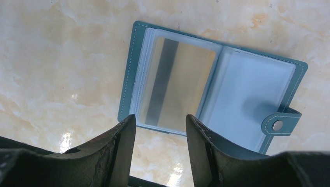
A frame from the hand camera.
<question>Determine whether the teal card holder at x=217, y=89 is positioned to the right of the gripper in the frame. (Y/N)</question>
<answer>Y</answer>
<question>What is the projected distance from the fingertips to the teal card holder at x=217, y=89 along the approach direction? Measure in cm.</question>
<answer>3.0 centimeters</answer>
